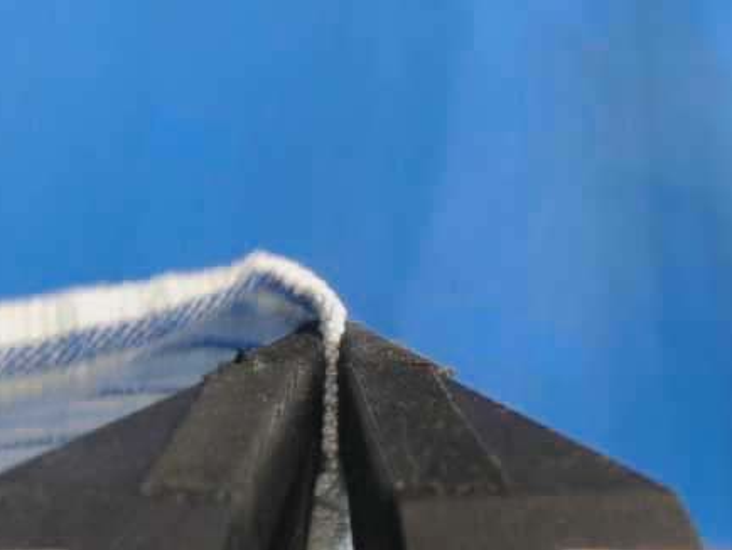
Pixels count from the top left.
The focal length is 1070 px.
Question: Of point x=429, y=319 and point x=709, y=17, which one is farther from the camera?
Answer: Point x=709, y=17.

Question: Of point x=535, y=415 and point x=545, y=122, which one is farther from the camera?
Answer: Point x=545, y=122.

Question: Of point x=36, y=247 and point x=405, y=102, which one is farther from the camera?
Answer: Point x=405, y=102.

Question: At what distance from the camera does point x=726, y=179 appear? Answer in m.
Answer: ~0.432 m.

Question: need distance point x=545, y=122 to point x=429, y=319
Answer in m.
Answer: ~0.102 m.

Question: Q: distance between point x=709, y=17 and point x=726, y=179? Answer in m.
Answer: ~0.082 m.

Question: Between point x=405, y=102 and point x=36, y=247, what's the distance? Answer in m.
Answer: ~0.143 m.

